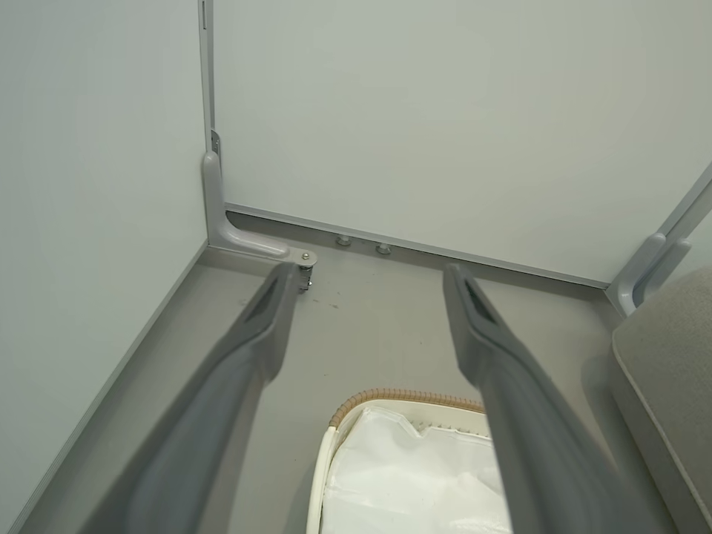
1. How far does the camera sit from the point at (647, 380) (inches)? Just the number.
21.5
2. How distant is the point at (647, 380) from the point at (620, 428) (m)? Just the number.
0.147
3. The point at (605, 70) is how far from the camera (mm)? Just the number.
570
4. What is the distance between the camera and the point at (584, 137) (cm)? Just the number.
64.2
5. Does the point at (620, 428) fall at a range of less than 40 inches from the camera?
Yes.
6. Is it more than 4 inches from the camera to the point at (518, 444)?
No.
